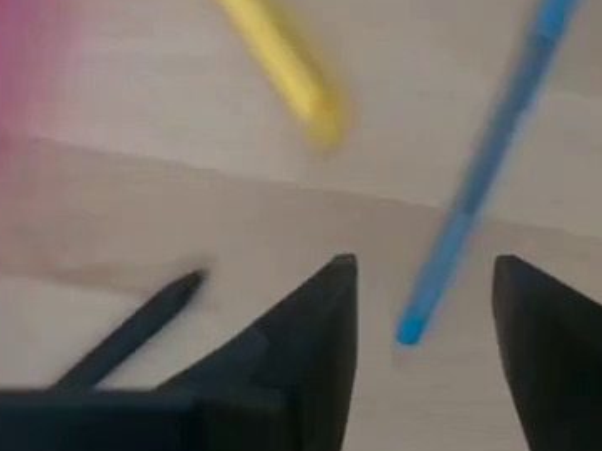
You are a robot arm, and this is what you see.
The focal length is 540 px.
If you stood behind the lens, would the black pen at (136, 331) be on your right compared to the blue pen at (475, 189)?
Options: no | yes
no
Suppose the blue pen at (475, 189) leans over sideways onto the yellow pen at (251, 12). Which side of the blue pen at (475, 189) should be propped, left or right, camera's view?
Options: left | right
left
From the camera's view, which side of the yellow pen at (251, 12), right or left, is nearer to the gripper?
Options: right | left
right
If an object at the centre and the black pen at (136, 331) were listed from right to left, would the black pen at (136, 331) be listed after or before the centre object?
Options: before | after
after
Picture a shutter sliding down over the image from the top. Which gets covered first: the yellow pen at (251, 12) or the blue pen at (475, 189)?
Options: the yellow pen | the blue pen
the yellow pen
